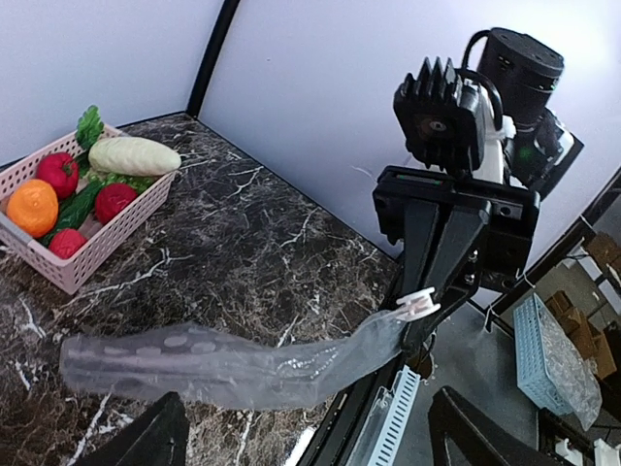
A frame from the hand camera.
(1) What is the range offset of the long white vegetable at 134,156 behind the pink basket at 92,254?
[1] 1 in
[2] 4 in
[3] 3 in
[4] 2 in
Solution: [2]
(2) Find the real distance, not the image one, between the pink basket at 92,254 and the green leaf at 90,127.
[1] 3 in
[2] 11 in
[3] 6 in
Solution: [2]
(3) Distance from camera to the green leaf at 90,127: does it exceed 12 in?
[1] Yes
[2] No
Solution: [1]
